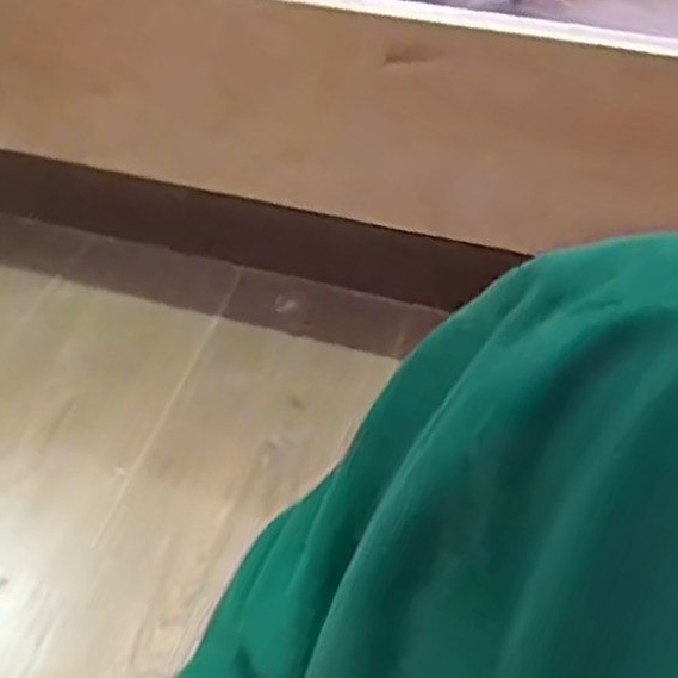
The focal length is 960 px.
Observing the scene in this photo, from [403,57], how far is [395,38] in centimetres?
1.7

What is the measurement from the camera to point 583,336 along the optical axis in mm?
200

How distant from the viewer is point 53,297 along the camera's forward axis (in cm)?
104.6

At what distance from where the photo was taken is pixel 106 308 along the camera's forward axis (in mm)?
1051

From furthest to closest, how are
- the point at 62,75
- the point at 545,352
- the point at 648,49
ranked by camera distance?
the point at 62,75, the point at 648,49, the point at 545,352

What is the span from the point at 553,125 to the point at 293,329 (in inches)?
15.90

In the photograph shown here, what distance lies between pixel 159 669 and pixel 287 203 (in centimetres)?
42.4

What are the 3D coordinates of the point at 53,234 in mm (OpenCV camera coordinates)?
(-378, -138, 1215)

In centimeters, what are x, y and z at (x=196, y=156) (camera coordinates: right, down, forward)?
(-13.8, -17.5, 89.8)

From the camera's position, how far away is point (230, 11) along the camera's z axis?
791mm

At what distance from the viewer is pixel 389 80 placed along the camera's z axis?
0.804 metres

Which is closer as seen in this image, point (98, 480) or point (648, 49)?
point (648, 49)

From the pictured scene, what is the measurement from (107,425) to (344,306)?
1.024ft

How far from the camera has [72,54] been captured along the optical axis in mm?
851

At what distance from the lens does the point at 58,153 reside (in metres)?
0.918

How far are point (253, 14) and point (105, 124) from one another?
0.649 ft

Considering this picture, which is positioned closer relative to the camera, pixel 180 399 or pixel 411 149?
pixel 411 149

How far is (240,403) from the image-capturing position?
3.334ft

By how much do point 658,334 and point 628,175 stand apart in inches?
26.34

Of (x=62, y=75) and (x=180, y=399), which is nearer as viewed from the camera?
(x=62, y=75)

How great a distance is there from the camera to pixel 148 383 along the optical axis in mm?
994

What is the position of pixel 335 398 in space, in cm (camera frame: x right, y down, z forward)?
(-0.8, 6.1, 102.2)

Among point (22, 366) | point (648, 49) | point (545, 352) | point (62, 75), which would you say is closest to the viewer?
point (545, 352)
